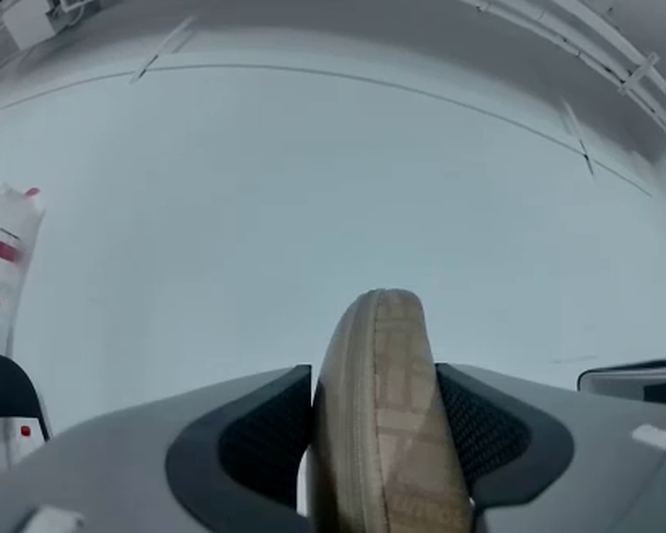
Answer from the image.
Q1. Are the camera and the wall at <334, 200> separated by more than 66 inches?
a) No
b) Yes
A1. a

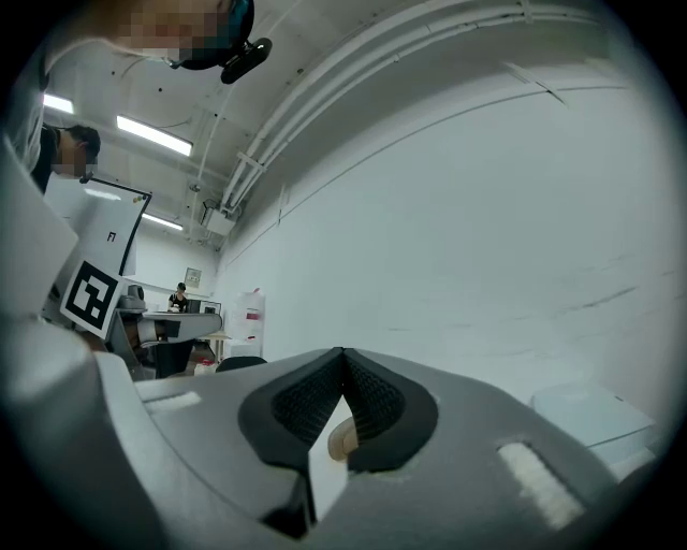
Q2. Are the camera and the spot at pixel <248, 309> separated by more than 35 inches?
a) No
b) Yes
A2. b

